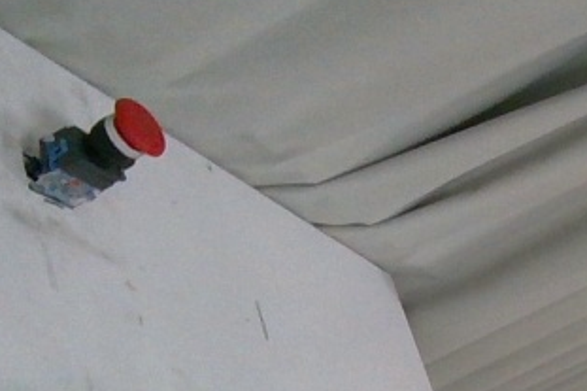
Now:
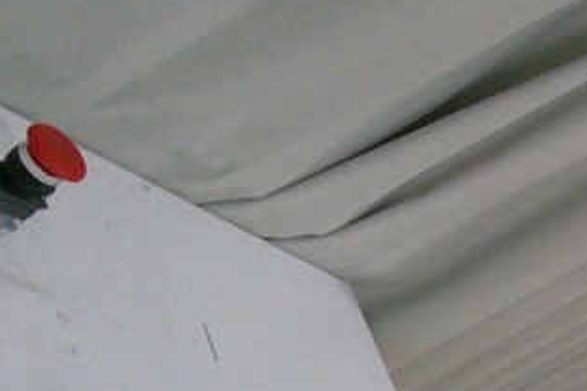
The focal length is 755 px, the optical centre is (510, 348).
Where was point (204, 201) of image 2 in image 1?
[262, 184]
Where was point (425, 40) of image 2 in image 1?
[491, 39]
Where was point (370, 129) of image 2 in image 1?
[429, 123]
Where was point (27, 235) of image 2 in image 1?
[102, 205]
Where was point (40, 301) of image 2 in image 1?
[111, 269]
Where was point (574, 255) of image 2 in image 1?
out of view
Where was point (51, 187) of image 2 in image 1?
[132, 160]
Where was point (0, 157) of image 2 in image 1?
[86, 129]
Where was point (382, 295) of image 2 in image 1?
[421, 288]
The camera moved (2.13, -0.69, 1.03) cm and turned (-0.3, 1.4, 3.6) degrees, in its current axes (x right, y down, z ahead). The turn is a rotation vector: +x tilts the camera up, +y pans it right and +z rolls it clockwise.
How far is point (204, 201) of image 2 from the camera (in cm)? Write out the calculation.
Match in image 1: (262, 184)
Lens distortion: small
Without the rotation = (262, 184) rotated by (0.3, -1.4, -3.6) degrees = (231, 195)
Shift in x = 231 - 204 = 27 px
Pixels from centre = 231 - 510 = -279 px
Depth = (focal length × move right - pixels from centre × move ahead) / shift = (755 × 2.13 - (-279) × 1.03) / 27 = (1608.15 - (-287.37)) / 27 = 1895.52 / 27 = 70.2 cm
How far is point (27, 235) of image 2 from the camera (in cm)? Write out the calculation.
Match in image 1: (102, 205)
Lens distortion: too large to triangulate
Depth ≈ 48.9 cm
